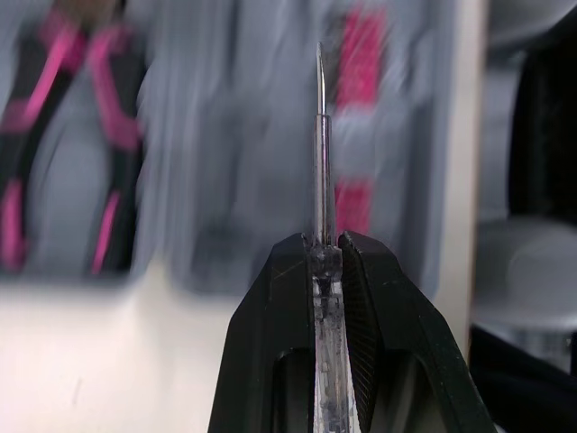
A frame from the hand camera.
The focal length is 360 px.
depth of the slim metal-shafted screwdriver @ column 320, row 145 12.0 cm
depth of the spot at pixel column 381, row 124 16.6 cm
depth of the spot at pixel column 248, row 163 16.0 cm
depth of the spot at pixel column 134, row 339 15.7 cm
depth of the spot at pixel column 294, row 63 16.2 cm
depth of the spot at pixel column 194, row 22 15.0 cm
